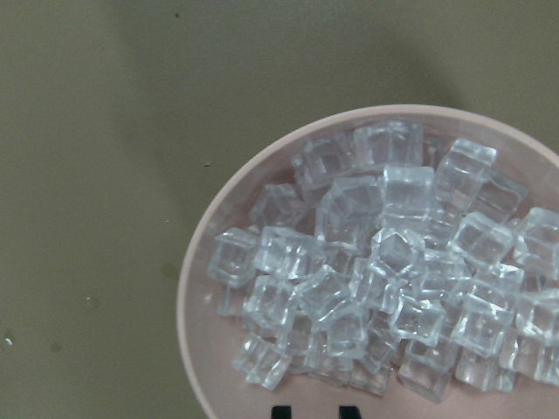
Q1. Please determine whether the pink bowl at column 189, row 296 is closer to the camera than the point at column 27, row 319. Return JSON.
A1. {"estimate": true}

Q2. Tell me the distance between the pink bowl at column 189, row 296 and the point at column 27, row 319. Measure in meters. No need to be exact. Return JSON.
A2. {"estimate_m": 0.20}

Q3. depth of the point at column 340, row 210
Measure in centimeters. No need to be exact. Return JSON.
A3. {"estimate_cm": 20}

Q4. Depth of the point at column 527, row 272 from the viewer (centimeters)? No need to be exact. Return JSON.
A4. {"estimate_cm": 20}

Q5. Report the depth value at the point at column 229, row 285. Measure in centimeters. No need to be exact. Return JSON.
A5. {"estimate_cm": 22}

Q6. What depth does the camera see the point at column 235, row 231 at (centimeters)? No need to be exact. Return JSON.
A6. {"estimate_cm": 21}

